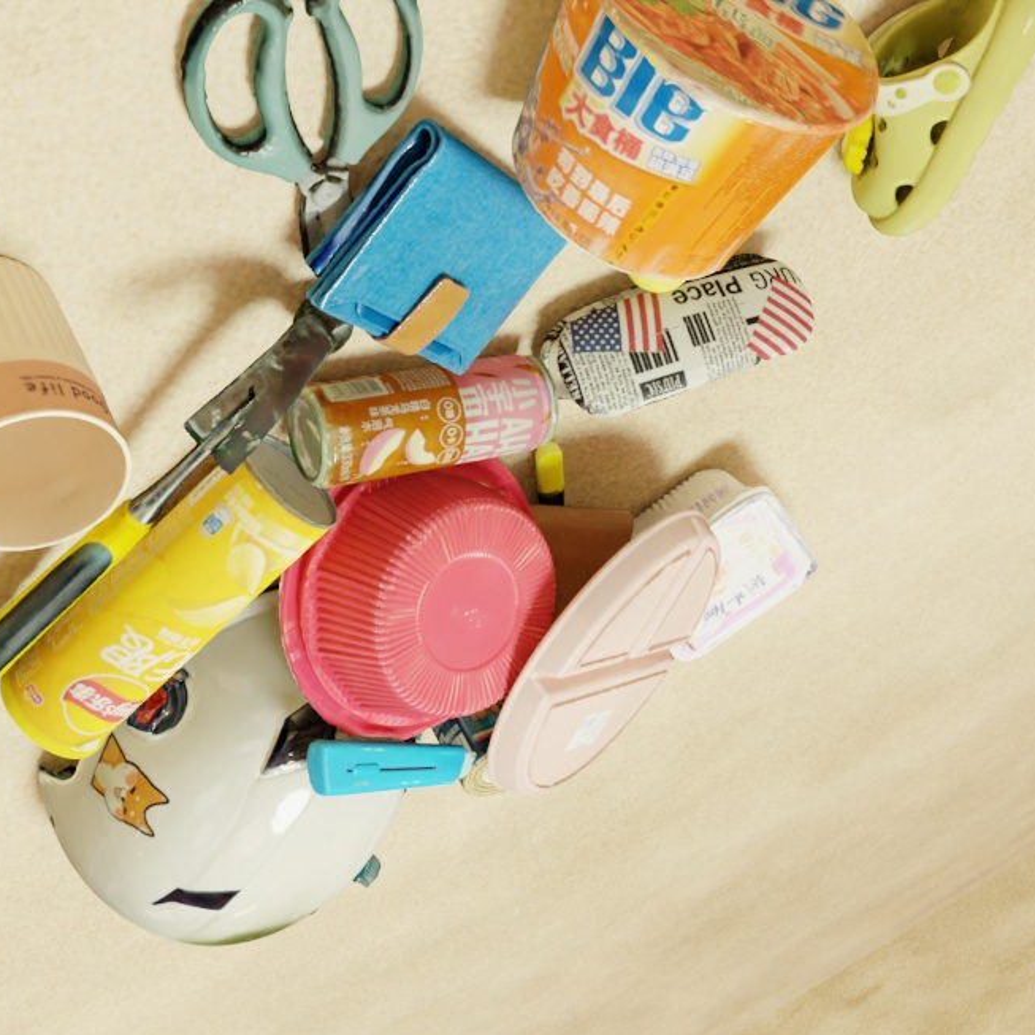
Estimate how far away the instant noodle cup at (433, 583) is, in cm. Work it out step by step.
Edge pixels: (411, 473), (411, 738)
True size ≈ 16.0 cm
Size in the image = 738 - 473 = 265 px
Focal length ≈ 1450 px
Depth = focal length * true size / size in the image = 1450 * 16.0 / 265 = 87.5 cm
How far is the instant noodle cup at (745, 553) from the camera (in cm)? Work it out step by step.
Edge pixels: (673, 654), (815, 559)
True size ≈ 12.9 cm
Size in the image = sqrt((815 - 673)^2 + (654 - 559)^2) = 171 px
Depth = focal length * true size / size in the image = 1450 * 12.9 / 171 = 109.4 cm
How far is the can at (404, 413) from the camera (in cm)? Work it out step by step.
Edge pixels: (289, 442), (554, 396)
True size ≈ 15.1 cm
Size in the image = sqrt((554 - 289)^2 + (442 - 396)^2) = 269 px
Depth = focal length * true size / size in the image = 1450 * 15.1 / 269 = 81.4 cm
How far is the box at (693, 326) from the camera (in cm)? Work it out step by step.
Edge pixels: (547, 377), (804, 286)
True size ≈ 16.0 cm
Size in the image = sqrt((804 - 547)^2 + (377 - 286)^2) = 273 px
Depth = focal length * true size / size in the image = 1450 * 16.0 / 273 = 85.0 cm
